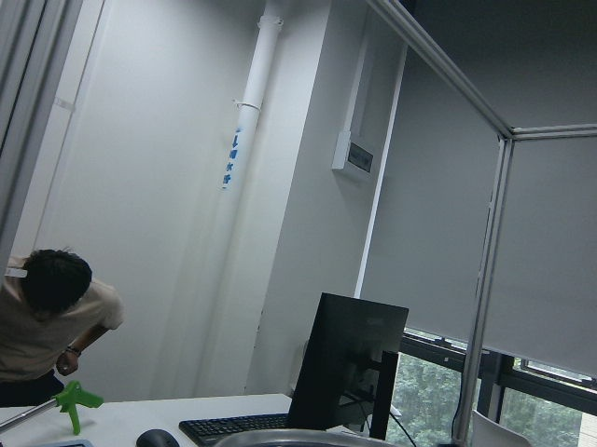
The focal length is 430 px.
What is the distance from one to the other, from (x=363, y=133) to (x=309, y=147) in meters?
0.545

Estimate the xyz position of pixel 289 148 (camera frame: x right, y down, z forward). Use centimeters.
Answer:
(-5.2, -44.4, 250.0)

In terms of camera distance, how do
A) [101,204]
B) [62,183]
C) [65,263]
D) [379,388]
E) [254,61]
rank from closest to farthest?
[379,388], [65,263], [62,183], [101,204], [254,61]

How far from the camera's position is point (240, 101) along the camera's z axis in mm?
2749

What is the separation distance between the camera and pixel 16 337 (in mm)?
1366

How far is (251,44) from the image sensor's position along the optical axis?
2.854 m

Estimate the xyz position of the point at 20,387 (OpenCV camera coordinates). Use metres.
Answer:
(-0.919, 0.538, 1.421)

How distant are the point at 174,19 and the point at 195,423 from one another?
2207 millimetres

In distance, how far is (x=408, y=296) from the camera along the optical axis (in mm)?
2735

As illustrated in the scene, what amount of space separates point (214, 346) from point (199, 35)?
1.847m

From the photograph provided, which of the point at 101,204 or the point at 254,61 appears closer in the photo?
the point at 101,204

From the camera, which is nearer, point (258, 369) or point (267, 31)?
point (258, 369)

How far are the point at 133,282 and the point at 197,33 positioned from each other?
4.975 ft

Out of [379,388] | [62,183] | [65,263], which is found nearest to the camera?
[379,388]

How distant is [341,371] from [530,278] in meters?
1.735

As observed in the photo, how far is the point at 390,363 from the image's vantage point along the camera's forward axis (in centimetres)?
109.6

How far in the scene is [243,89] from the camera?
2.841 meters

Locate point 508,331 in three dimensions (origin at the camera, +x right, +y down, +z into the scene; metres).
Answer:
(1.135, 0.577, 2.336)

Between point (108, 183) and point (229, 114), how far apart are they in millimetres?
884

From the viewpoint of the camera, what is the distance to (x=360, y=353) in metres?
1.092

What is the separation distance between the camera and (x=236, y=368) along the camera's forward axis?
237.2 cm

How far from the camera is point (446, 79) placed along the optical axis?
1050 millimetres
